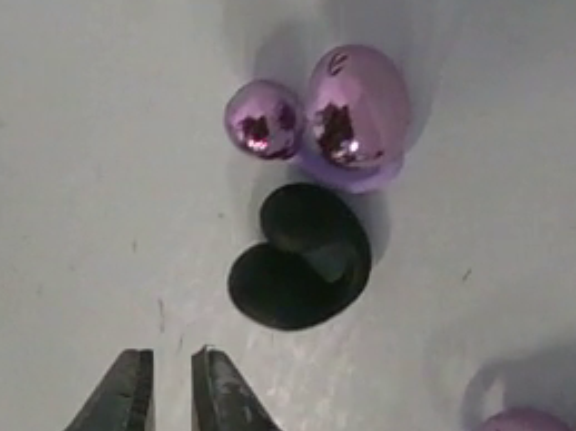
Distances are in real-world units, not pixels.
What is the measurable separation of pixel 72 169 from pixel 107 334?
0.129ft

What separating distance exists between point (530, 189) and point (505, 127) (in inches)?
0.44

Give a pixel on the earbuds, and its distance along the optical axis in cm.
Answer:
(299, 252), 16.5 cm

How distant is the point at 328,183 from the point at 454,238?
0.075 feet

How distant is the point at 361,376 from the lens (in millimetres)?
184

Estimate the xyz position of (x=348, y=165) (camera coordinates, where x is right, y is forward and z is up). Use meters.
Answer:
(0.009, 0.148, 0.007)

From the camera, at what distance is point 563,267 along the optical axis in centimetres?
15.9

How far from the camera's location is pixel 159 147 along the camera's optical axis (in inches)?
6.82

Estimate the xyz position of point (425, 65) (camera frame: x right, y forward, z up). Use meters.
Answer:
(0.020, 0.150, 0.023)

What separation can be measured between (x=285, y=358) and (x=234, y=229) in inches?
1.16

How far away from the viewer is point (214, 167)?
17.1 cm

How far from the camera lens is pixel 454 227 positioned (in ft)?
0.531

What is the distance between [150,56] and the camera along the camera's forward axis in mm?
164

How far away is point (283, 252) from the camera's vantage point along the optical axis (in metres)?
0.167

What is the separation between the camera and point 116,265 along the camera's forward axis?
0.191 meters
